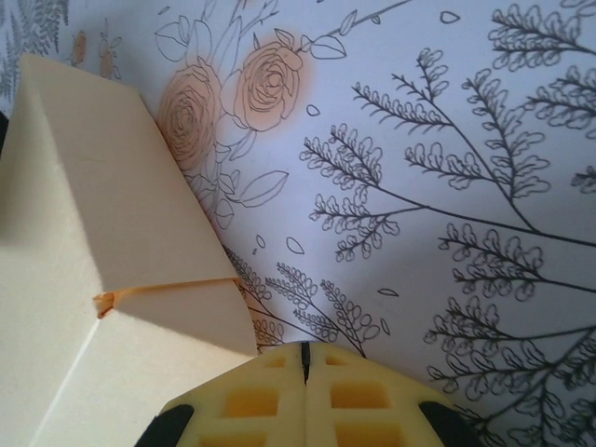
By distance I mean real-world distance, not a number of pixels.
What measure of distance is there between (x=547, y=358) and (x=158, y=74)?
155mm

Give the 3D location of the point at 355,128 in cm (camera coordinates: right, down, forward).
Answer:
(1.3, -2.3, 8.9)

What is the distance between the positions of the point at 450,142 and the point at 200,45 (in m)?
0.098

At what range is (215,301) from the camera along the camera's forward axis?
0.326ft

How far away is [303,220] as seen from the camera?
99mm

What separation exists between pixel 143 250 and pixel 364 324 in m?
0.059

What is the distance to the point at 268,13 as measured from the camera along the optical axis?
0.354 ft

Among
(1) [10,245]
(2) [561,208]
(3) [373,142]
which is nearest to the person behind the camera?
(2) [561,208]

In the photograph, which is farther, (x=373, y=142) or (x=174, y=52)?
(x=174, y=52)

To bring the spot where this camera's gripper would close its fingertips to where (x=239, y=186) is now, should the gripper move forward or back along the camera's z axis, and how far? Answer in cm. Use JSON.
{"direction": "forward", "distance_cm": 2.2}

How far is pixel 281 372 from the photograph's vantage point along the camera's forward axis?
2.89 inches

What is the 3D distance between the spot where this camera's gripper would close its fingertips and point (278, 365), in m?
0.016

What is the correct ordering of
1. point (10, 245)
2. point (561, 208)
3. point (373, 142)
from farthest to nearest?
point (10, 245), point (373, 142), point (561, 208)

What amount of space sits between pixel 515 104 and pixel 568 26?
0.57 inches

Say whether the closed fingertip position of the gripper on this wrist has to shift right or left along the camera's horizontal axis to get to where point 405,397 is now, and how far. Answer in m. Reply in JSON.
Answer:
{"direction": "right", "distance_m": 0.017}

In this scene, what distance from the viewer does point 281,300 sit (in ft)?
0.341

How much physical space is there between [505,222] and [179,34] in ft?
0.429

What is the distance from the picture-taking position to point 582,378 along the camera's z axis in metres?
0.061

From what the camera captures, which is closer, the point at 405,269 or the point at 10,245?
the point at 405,269

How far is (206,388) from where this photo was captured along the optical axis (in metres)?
0.068

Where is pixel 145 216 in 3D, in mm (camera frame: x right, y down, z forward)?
(-44, -2, 104)

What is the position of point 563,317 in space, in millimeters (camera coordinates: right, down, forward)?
(46, 16, 63)

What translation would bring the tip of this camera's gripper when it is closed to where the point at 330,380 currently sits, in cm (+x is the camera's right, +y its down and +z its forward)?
(0.5, -0.5, -2.3)

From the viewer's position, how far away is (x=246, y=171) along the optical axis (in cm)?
11.4

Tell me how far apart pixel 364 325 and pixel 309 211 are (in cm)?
3.2

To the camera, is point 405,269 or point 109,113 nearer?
point 405,269

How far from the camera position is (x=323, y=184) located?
9.5 centimetres
